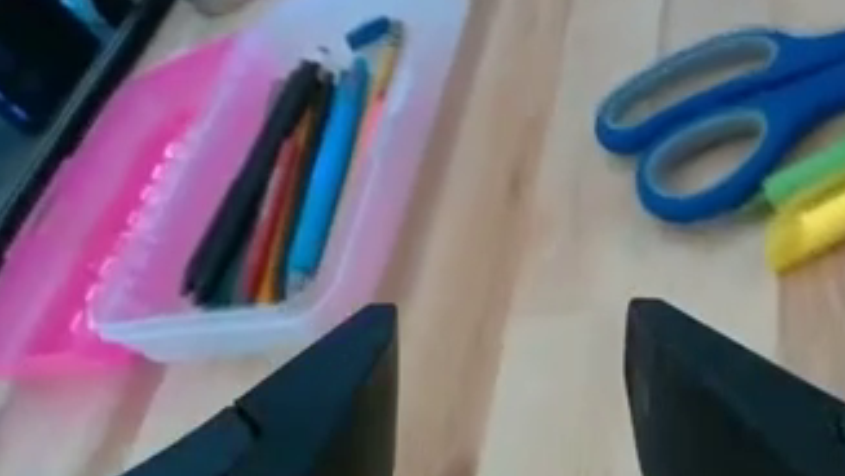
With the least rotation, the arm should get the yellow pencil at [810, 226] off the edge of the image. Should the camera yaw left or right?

Left

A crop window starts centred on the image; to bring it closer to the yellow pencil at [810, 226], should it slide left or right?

Right

